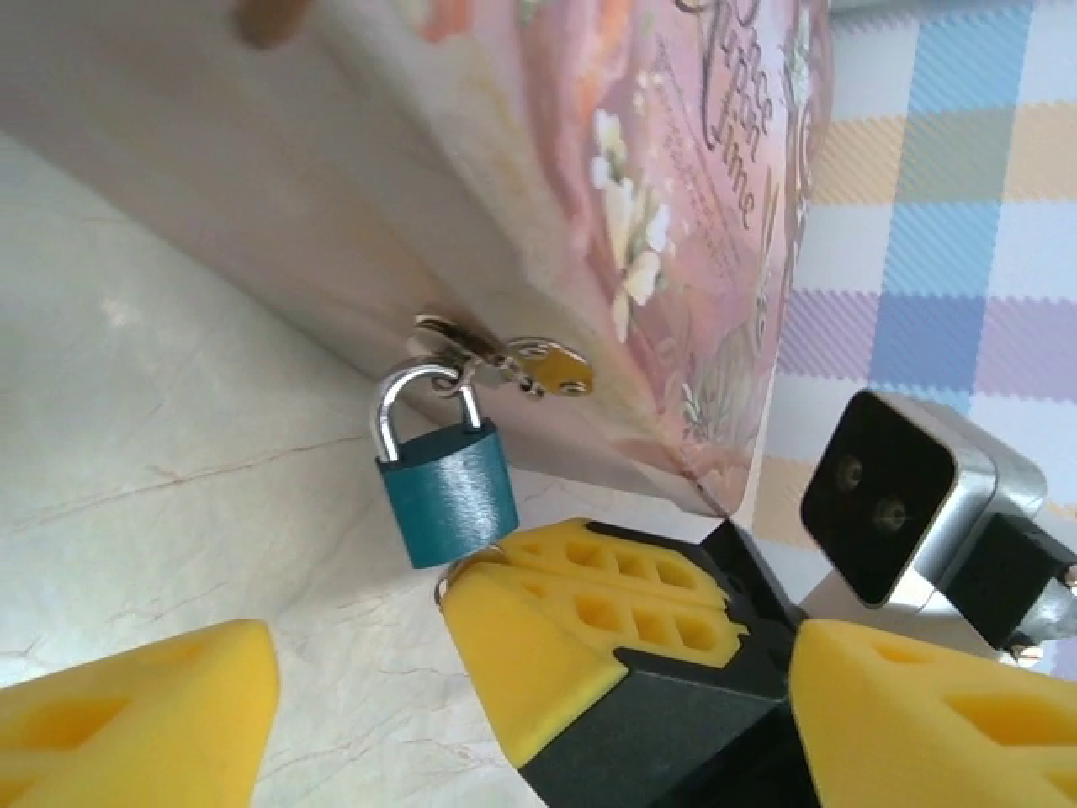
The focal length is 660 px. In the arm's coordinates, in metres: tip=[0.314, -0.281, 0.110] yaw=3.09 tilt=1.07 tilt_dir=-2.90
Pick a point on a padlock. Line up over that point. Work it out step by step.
Padlock: at (446, 475)
Spot straight below the gripper: (158, 535)
Error right in the image ≈ 0.022 m
Error up in the image ≈ 0.016 m
Image right, in the arm's axes = (cos(yaw), sin(yaw)) = (cos(3.09), sin(3.09)) = (-0.999, 0.052)
Image up, in the arm's axes = (-sin(yaw), cos(yaw)) = (-0.052, -0.999)
Move = error right × image right + error up × image up = 0.022 × (-0.999, 0.052) + 0.016 × (-0.052, -0.999) = (-0.023, -0.015) m
Target = tip + move = (0.314, -0.281) + (-0.023, -0.015) = (0.291, -0.296) m
Distance to move = √((-0.023)² + (-0.015)²) = 0.027 m
Already lined up (within 0.02 m)? 0.027 ≥ 0.02, so no
